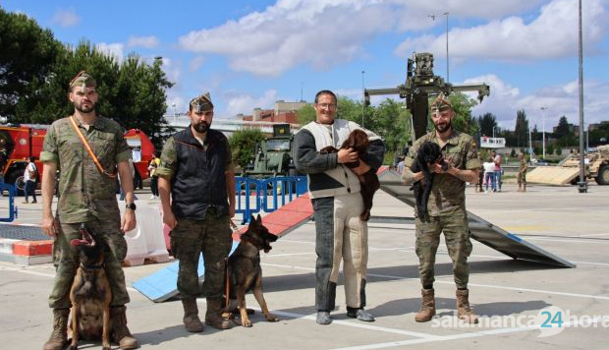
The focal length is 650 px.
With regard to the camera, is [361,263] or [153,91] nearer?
[361,263]

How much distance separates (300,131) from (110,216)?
1.86 meters

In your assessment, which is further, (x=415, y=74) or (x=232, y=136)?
(x=232, y=136)

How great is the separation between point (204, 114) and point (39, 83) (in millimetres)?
41268

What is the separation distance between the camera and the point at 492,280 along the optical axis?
7872mm

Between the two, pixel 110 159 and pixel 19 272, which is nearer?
pixel 110 159

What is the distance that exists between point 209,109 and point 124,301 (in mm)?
1745

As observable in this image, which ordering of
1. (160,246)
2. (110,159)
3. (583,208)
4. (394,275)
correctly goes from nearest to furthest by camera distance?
(110,159) < (394,275) < (160,246) < (583,208)

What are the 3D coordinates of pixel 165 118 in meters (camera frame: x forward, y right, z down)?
(51.67, -11.00, -4.47)

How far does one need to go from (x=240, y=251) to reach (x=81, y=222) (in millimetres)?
1514

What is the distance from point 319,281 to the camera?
19.3 ft

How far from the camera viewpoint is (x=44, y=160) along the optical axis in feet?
16.3

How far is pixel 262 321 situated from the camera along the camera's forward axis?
5.90 metres

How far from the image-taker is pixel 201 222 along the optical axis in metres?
5.57

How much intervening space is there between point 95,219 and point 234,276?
4.64ft

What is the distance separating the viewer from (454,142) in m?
5.93

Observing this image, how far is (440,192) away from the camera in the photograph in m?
5.80

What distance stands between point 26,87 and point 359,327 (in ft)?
137

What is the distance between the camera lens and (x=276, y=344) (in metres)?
5.13

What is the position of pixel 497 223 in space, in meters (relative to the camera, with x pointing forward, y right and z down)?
(14.89, 4.39, 1.10)

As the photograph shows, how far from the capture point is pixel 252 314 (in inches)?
241

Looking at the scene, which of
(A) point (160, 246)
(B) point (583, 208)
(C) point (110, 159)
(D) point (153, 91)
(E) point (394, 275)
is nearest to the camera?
(C) point (110, 159)

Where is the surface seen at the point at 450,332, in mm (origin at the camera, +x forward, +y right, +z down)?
(5436, 1208, 1306)
